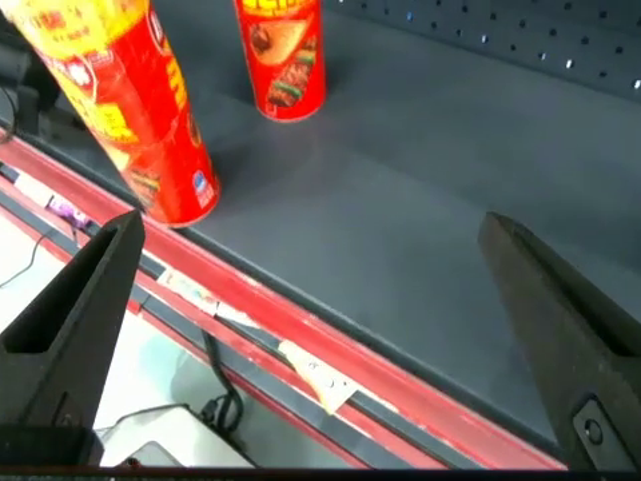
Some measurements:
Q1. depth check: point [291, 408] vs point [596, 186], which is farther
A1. Point [291, 408]

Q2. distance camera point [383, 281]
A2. About 0.314 metres

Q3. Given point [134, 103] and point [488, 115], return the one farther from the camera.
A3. Point [488, 115]

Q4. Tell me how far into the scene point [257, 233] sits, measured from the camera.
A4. About 0.337 metres

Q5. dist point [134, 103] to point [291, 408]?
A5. About 0.917 metres

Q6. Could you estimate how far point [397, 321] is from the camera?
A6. About 0.299 metres

